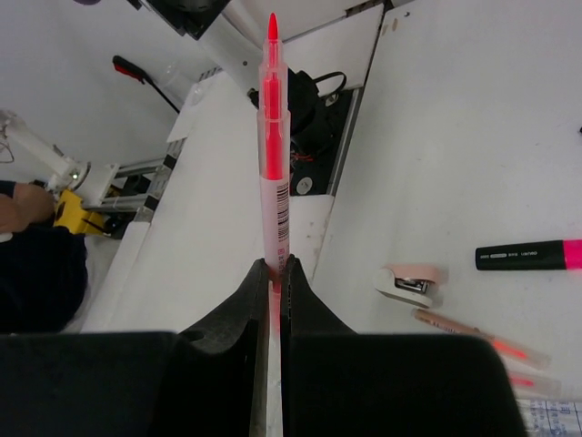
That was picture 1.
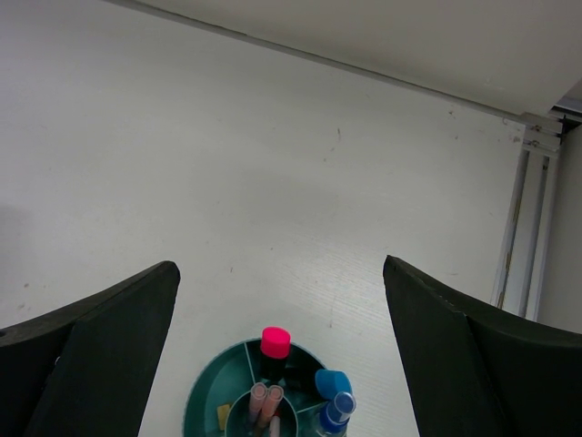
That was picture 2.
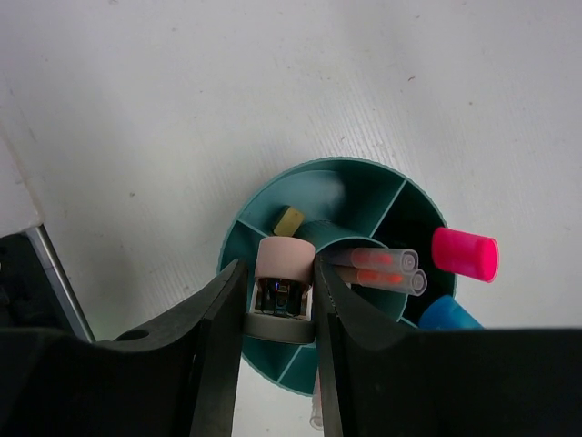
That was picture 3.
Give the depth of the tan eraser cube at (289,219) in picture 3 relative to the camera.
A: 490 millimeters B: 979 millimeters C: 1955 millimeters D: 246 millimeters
D
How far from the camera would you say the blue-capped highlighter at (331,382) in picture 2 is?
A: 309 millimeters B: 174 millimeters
A
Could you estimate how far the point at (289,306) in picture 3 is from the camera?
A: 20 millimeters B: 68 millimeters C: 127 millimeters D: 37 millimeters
C
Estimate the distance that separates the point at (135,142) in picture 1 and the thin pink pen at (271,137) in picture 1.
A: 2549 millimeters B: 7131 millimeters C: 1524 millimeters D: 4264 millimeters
C
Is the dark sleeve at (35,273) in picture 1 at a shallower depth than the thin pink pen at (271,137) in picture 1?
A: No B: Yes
A
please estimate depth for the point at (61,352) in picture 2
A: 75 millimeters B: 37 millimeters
A
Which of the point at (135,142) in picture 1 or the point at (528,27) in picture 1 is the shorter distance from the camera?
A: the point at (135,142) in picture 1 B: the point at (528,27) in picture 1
B
